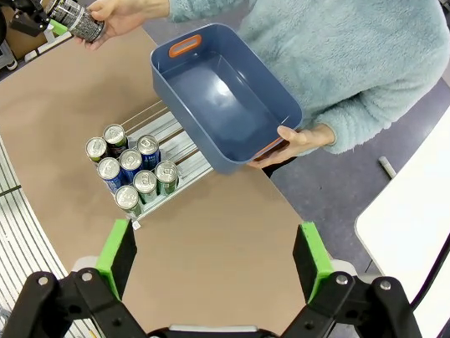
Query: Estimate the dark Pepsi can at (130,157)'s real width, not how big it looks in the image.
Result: Approximately 47 mm.
